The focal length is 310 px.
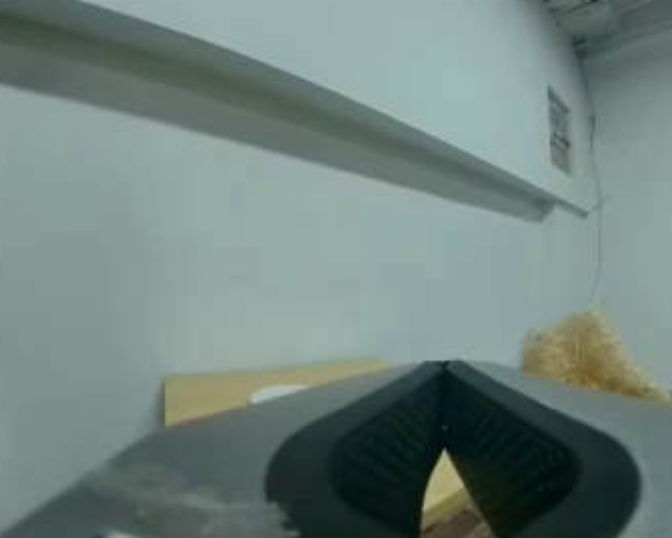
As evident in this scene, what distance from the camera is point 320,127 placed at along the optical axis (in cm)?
87.2

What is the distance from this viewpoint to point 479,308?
1296 millimetres

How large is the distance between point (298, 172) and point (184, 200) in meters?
0.308

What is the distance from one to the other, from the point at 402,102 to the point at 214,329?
806mm

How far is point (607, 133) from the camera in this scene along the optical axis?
152.4 centimetres

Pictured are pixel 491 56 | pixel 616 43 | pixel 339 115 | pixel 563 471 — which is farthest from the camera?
pixel 616 43

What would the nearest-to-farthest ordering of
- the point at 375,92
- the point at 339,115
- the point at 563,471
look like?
the point at 563,471
the point at 375,92
the point at 339,115

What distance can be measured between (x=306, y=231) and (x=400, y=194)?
367 millimetres

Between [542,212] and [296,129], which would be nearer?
[296,129]

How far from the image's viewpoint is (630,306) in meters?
1.447

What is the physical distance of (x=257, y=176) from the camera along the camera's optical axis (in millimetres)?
816

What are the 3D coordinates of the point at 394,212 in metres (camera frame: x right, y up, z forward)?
(0.194, 0.189, 1.033)

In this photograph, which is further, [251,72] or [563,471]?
[251,72]

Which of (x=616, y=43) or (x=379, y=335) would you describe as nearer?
(x=379, y=335)

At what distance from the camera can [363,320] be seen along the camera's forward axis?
1009 mm

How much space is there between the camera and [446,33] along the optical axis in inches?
34.35

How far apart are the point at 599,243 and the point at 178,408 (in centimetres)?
238.5

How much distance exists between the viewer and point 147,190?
2.294 feet

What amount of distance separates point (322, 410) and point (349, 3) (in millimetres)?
978

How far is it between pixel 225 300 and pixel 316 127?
53.9cm

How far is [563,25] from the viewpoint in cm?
143.1

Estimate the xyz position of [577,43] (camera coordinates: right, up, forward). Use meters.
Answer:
(1.916, 1.848, 1.569)

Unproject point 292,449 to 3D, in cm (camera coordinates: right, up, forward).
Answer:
(-1.1, -3.9, 6.6)
